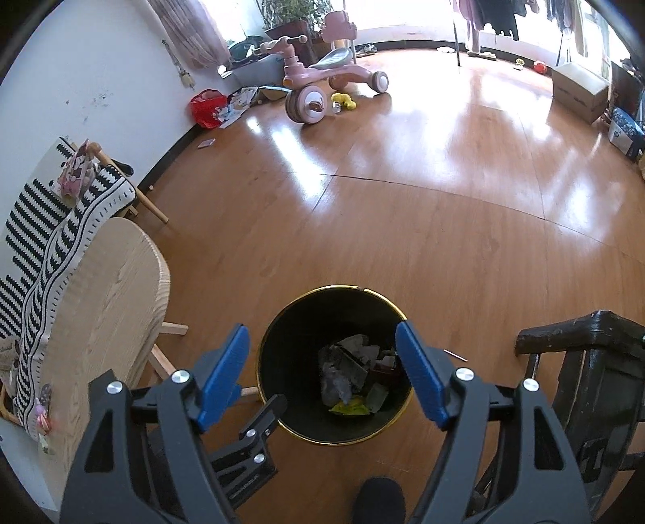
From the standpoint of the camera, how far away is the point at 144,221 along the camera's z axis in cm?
129.8

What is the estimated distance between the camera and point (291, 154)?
3.551 ft

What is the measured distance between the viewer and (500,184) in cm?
67.6

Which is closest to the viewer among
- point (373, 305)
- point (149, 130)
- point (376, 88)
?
point (373, 305)

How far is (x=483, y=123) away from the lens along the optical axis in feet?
2.816

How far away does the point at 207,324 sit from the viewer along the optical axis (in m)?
0.736

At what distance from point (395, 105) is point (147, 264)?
53.09 inches

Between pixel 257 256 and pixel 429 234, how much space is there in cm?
55.7

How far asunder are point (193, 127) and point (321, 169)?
62.86 inches

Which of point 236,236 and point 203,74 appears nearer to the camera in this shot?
point 236,236

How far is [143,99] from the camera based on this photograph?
1203mm

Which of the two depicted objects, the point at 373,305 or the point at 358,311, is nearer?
the point at 373,305

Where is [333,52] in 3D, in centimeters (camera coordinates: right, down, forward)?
(5.8, -125.6, 106.2)

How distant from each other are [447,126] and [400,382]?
107.7 cm

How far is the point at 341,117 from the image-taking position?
1.154 m

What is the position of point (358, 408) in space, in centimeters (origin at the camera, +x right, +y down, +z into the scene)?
(6.8, 28.7, 42.7)

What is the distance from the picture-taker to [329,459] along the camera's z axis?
0.443 metres
